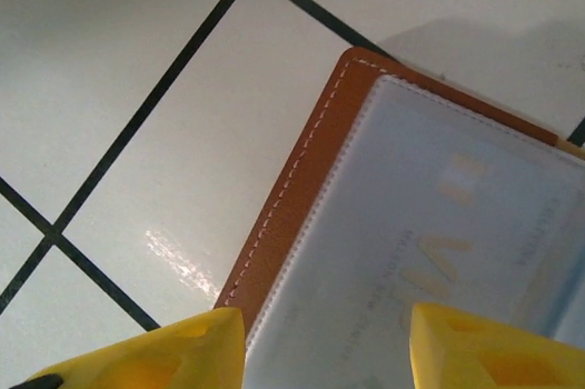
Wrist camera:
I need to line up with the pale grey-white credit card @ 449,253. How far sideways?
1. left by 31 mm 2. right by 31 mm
2
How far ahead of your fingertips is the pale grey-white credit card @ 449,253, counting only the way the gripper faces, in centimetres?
1.9 cm
